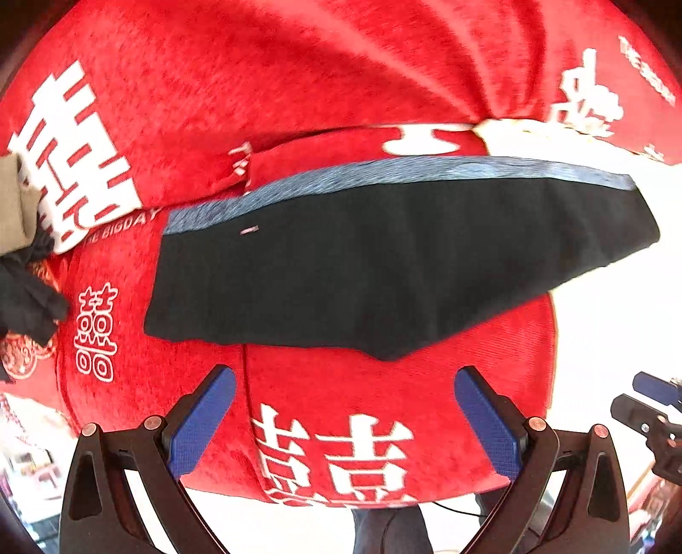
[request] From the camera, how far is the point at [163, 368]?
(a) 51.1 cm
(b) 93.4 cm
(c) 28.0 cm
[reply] c
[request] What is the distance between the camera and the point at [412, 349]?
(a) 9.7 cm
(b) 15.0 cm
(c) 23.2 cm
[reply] c
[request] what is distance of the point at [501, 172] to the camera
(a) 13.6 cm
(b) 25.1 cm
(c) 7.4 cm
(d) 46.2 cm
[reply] b
